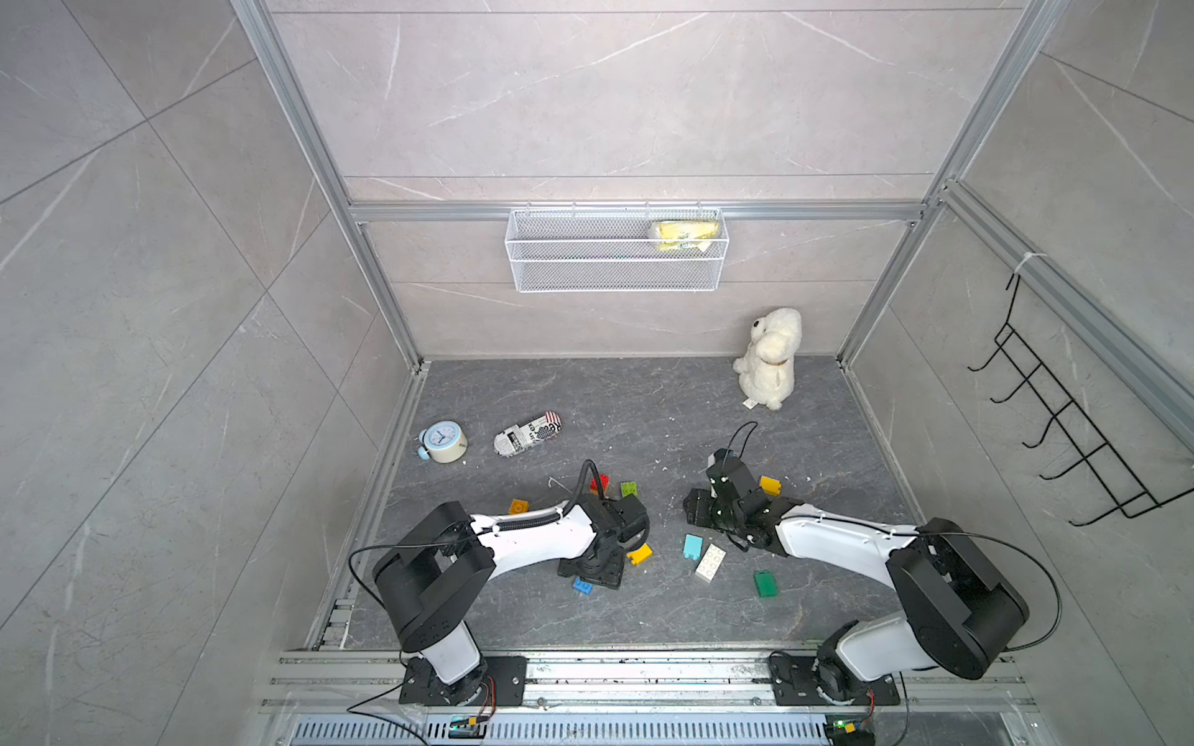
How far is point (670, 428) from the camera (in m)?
1.085
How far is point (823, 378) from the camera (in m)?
1.191
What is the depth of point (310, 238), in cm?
84.9
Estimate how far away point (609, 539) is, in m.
0.632
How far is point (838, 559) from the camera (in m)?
0.560
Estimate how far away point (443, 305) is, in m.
1.142
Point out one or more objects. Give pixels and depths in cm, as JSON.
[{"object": "white long lego brick", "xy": [708, 568], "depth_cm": 85.5}, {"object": "small toy car", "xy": [517, 439], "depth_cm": 102.6}, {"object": "cyan lego brick", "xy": [693, 544], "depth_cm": 89.2}, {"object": "tape roll", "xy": [444, 442], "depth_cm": 101.0}, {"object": "yellow sponge in basket", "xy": [676, 234], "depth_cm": 86.4}, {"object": "white plush toy", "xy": [767, 370], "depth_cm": 106.6}]
